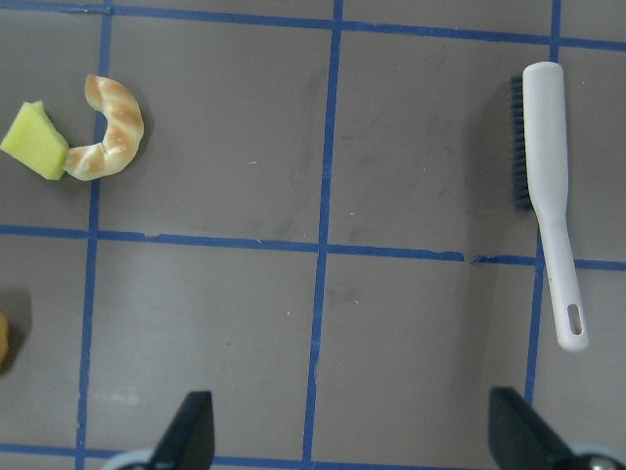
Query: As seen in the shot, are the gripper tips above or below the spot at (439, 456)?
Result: In the shot, the gripper tips are above the spot at (439, 456).
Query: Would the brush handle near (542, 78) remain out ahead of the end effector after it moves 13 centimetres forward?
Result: Yep.
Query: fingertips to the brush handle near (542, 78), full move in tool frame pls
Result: Move 20.5 centimetres right, 18.0 centimetres up and 30.0 centimetres forward.
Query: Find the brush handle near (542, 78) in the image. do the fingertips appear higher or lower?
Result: The fingertips are lower in the image.
